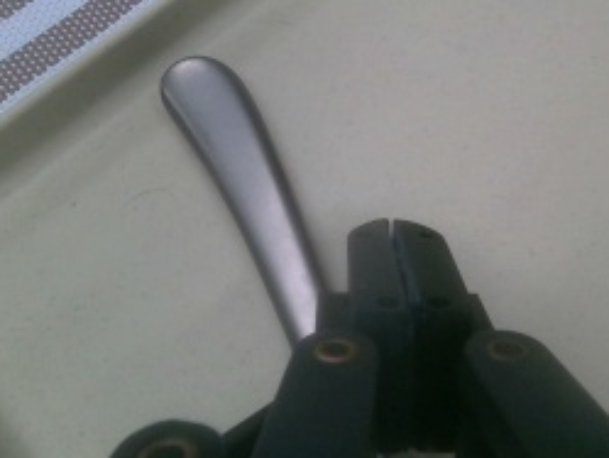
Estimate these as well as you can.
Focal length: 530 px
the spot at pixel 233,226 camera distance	0.121 m.
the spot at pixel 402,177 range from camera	0.122 m.
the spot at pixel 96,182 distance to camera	0.126 m.
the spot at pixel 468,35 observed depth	0.133 m.
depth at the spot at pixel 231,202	0.121 m.
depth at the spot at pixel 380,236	0.094 m.
